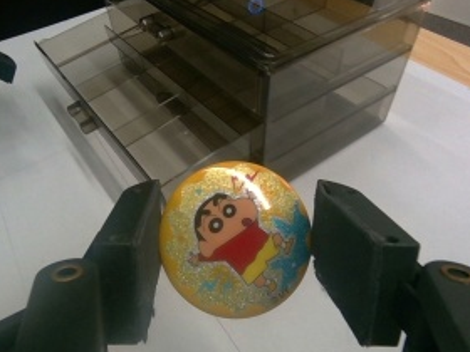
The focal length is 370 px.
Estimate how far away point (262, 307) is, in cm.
8.6
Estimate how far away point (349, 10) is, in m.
0.230
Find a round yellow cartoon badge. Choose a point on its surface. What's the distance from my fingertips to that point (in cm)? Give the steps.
Where the fingertips would meet: at (234, 210), depth ~ 11.2 cm
Round yellow cartoon badge: at (234, 228), depth ~ 8.4 cm
Forward = object depth - fingertip depth = 8.4 - 11.2 = -2.8 cm
Right of the fingertips ~ -0.2 cm
Down from the fingertips ~ 0.3 cm
Straight-line distance = sqrt(forward**2 + right**2 + down**2) = sqrt((-2.8)**2 + (-0.2)**2 + 0.3**2) = 2.8 cm
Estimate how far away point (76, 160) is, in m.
0.306
